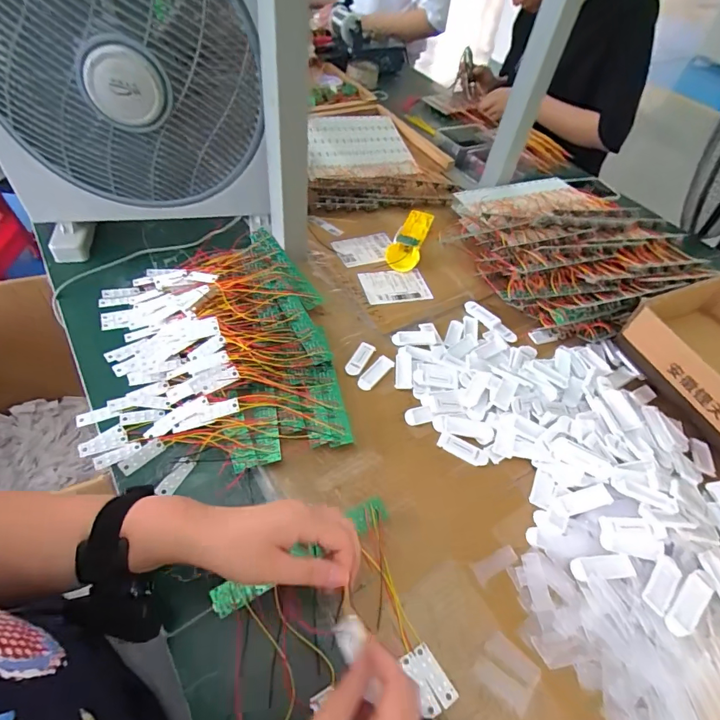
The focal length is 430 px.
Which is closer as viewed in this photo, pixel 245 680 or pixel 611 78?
pixel 245 680

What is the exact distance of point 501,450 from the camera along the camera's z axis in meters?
0.498

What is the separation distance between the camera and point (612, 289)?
617mm

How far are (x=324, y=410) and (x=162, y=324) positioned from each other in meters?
0.256

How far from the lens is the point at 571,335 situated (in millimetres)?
628

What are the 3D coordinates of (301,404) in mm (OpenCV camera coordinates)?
(-67, 51, 499)

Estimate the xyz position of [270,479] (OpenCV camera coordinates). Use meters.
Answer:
(-0.096, 0.129, 0.464)

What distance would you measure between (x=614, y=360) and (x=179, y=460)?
0.588m

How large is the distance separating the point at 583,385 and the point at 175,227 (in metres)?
0.639

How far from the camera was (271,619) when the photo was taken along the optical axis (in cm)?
38.8

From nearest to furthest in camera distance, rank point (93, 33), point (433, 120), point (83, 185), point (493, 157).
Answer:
point (93, 33) → point (83, 185) → point (493, 157) → point (433, 120)

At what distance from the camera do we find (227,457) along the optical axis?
456 millimetres

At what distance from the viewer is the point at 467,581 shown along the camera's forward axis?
41.5cm

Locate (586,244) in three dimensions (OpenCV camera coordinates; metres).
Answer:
(0.339, -0.173, 0.645)

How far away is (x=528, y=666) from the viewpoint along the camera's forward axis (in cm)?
37.5

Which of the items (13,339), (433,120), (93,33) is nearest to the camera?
(93,33)

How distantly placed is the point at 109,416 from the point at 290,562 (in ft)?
0.992

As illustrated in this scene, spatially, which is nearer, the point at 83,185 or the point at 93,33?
the point at 93,33

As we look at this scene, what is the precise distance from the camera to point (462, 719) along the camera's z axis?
0.353 metres

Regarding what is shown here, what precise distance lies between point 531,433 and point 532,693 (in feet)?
0.798

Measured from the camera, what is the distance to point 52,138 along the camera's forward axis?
0.542 meters

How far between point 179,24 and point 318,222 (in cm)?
34.2

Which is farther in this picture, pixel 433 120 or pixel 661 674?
pixel 433 120
